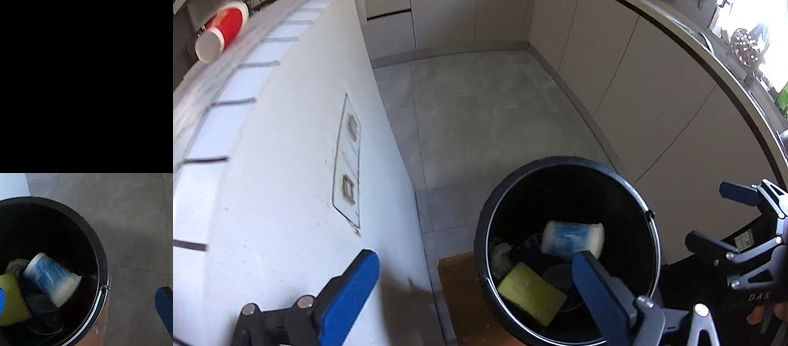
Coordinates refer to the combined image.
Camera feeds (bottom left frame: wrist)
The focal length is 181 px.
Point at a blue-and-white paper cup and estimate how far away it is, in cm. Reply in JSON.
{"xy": [51, 278], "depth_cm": 29.3}
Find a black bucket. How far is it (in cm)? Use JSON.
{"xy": [24, 202], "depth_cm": 26.8}
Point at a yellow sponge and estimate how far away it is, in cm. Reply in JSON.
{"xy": [12, 297], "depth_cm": 30.8}
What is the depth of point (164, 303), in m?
0.09
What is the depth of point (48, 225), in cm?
30.2
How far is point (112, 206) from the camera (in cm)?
107.1
